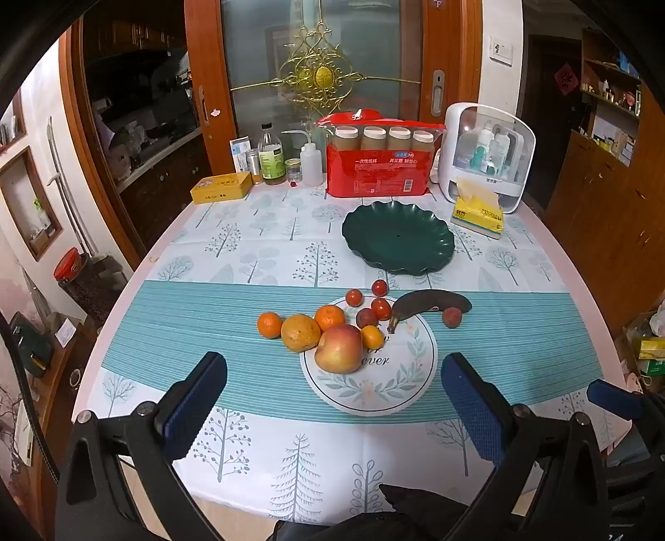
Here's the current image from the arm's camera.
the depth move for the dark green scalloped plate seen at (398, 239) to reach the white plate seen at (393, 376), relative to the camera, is closer
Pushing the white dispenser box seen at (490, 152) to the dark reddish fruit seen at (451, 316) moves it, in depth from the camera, closer
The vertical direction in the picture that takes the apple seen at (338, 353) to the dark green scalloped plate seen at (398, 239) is up.
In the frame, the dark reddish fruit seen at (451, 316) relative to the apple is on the right.
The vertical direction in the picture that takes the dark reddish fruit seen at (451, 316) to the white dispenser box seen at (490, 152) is up.
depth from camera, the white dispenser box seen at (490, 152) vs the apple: farther
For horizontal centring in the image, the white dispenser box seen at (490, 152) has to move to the left.
